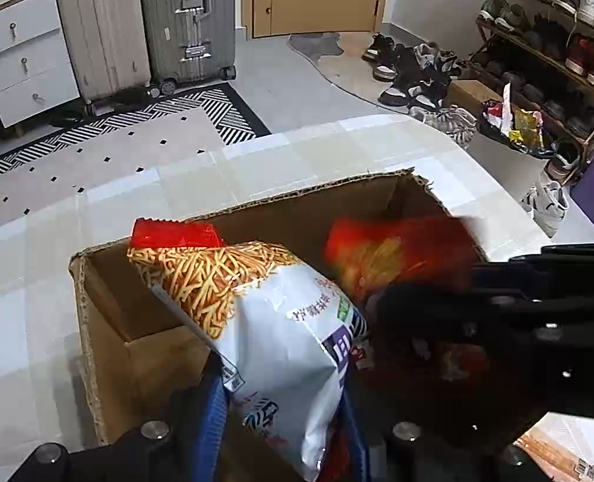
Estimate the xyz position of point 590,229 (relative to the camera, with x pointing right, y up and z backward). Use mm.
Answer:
(1383, 91, -1307)

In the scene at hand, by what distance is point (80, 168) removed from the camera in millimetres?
1305

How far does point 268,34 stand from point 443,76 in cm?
110.2

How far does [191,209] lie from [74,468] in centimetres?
32.4

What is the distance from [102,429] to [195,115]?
161.4 cm

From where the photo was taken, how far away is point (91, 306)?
18.3 cm

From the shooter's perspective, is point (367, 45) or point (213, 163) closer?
point (213, 163)

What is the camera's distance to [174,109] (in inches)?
62.22

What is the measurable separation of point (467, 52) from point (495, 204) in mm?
1992

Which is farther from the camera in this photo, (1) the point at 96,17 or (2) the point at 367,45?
(2) the point at 367,45

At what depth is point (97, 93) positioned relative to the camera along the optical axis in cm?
142.5

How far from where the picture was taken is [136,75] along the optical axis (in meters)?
1.467

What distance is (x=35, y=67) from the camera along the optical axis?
113.1cm

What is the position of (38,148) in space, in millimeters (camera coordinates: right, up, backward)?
(-1235, 480, -1392)

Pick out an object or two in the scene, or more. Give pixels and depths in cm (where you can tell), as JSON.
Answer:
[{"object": "box", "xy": [127, 347]}, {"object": "white bag", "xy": [269, 347], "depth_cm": 10.2}]

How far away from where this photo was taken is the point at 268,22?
1.981 meters

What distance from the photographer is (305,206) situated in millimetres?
225
